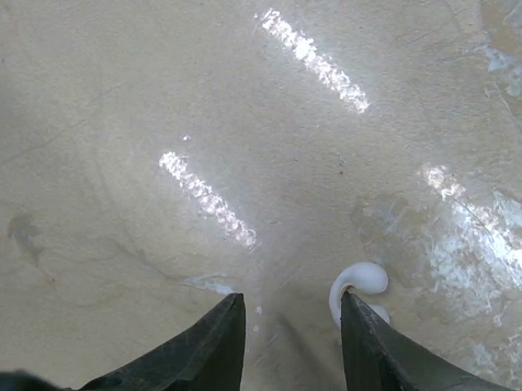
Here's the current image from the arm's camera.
- What forward advance puts the fingertips level with the white earbud at 366,277? (Unit: millimeters) Digits only.
= 13
- distance left right from fingers to the white earbud at 366,277? (Unit: millimeters)
= right: 28
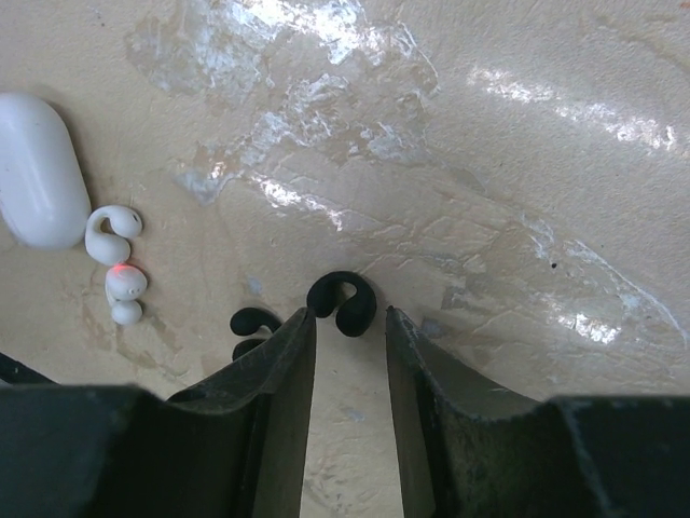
- What forward advance puts the fingertips level with the white pod at 44,196? (Unit: millimeters) Digits only.
= 51
- distance left right from fingers to the white pod at 44,196? (Unit: millimeters)
= left: 127
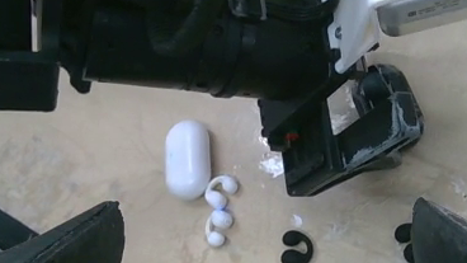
- What forward advance puts the fingertips level with the black hook-shaped earbud at 292,258? (Unit: millimeters) Digits only.
= 85
- distance left right from fingers to the black hook-shaped earbud at 292,258? (Unit: millimeters)
= right: 17
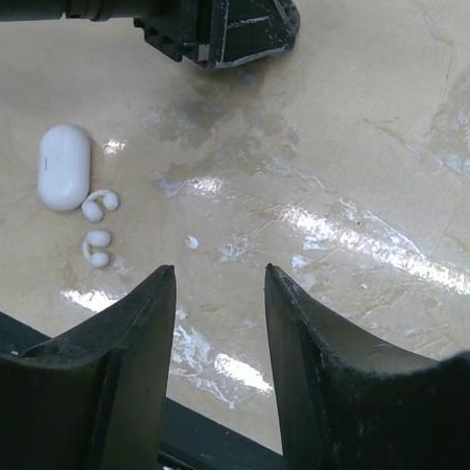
- What forward advance puts the fingertips level with the white earbud at 92,211? (Unit: millimeters) Digits only.
= 121
- distance left right from fingers to the white earbud at 92,211? (Unit: millimeters)
= left: 95
